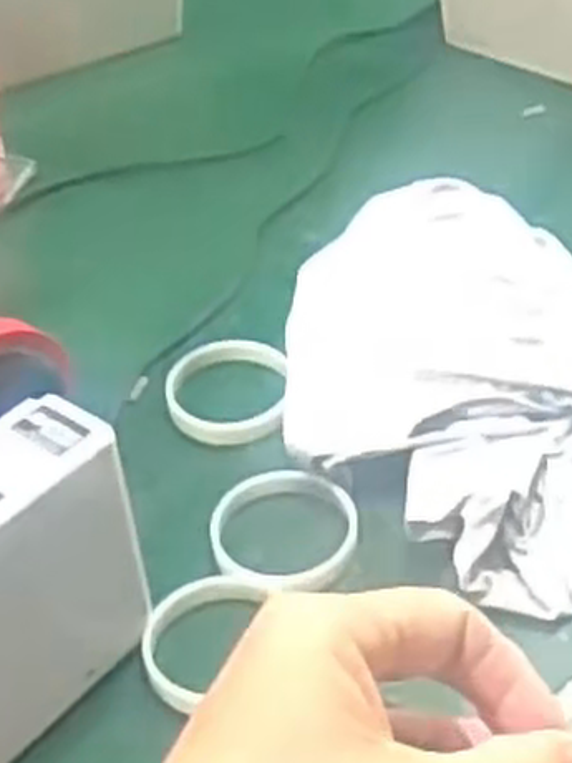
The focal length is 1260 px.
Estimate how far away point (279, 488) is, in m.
0.721
